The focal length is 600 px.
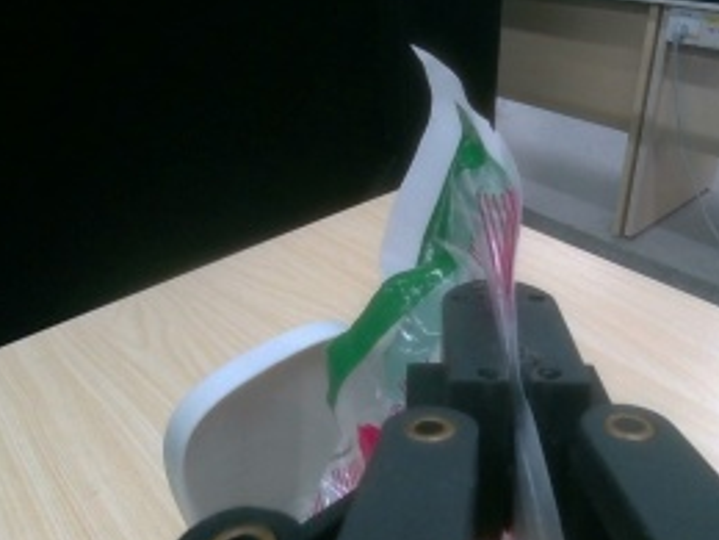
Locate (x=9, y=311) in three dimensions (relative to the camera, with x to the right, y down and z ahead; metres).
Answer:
(-0.485, 0.059, 0.907)

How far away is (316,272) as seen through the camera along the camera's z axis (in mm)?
554

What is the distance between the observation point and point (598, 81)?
1761 mm

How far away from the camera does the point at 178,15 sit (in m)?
0.951

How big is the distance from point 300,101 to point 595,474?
1.146 meters

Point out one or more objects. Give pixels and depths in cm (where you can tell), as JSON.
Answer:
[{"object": "bag", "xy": [460, 192]}, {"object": "lid", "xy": [244, 436], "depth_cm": 17.6}]

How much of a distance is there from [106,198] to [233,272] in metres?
0.478

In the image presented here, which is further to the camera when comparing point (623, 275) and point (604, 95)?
point (604, 95)

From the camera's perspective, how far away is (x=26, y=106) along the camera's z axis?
84.3cm

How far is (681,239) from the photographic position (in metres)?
1.880

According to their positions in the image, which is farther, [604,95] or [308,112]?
[604,95]

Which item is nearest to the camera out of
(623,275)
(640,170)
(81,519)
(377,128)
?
(81,519)

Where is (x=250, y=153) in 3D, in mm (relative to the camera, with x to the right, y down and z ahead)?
(-188, -204, 1101)

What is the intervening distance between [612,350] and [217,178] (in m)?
0.796

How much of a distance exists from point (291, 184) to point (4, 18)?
0.509 metres

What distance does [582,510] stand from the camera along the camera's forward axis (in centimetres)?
6.8

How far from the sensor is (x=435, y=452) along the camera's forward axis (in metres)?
0.064

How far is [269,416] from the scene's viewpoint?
0.180 m
